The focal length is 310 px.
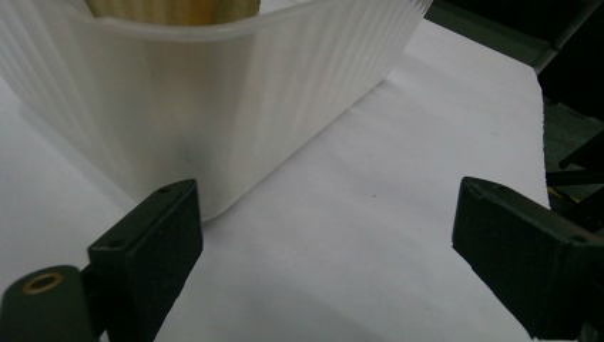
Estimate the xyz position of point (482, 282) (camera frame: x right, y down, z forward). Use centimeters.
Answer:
(9.1, 5.7, 15.5)

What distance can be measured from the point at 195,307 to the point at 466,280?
12.8 cm

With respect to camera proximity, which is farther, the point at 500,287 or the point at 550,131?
the point at 550,131

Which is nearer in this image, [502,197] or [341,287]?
[502,197]

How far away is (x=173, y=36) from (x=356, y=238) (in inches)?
4.80

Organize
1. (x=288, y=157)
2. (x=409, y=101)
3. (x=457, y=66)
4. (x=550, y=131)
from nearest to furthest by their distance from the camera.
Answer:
(x=288, y=157), (x=409, y=101), (x=457, y=66), (x=550, y=131)

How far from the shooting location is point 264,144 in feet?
0.43

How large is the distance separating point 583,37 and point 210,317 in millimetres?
2383

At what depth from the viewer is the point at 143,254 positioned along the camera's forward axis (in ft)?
0.20

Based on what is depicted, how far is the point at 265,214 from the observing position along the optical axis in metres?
0.15

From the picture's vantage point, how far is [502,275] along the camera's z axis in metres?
0.08

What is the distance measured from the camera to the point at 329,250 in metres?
0.15

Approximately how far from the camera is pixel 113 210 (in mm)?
132

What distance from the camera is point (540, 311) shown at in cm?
6.6

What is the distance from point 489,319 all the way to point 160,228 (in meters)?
0.15

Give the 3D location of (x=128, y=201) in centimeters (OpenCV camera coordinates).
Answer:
(-7.6, 1.4, 13.6)

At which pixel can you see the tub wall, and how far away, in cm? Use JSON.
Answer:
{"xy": [214, 91], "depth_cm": 8.3}

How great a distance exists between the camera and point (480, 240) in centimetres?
8.6
